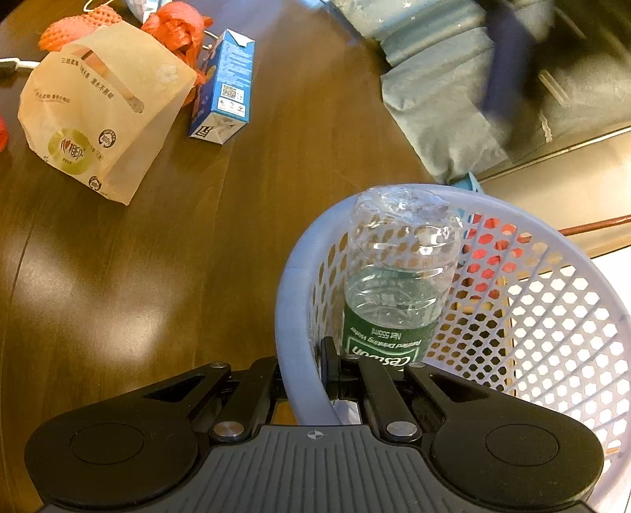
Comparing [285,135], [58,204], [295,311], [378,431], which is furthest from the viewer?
[285,135]

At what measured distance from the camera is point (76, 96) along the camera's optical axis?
0.129m

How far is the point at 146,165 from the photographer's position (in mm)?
186

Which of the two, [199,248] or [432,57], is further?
[432,57]

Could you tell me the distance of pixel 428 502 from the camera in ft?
0.122

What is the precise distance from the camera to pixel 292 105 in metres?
0.397

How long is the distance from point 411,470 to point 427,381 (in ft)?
0.120

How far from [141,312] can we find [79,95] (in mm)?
160

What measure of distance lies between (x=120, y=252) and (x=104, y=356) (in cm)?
7.6

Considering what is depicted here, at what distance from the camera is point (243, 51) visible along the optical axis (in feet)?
0.816

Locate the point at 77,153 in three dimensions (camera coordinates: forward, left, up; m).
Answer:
(0.152, 0.158, 0.083)

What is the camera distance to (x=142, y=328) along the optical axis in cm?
19.3

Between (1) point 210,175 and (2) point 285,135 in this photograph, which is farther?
(2) point 285,135

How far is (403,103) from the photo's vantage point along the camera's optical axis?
69.8 centimetres

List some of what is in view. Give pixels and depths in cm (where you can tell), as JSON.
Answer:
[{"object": "tan paper bag", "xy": [105, 106], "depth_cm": 13.6}, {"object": "blue carton", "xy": [224, 91], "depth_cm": 22.9}, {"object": "clear water bottle", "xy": [398, 284]}]

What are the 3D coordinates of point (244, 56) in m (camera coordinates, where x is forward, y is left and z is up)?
(0.249, 0.066, 0.223)

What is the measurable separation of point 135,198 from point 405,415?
0.234 m

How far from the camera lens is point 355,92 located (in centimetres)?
59.3
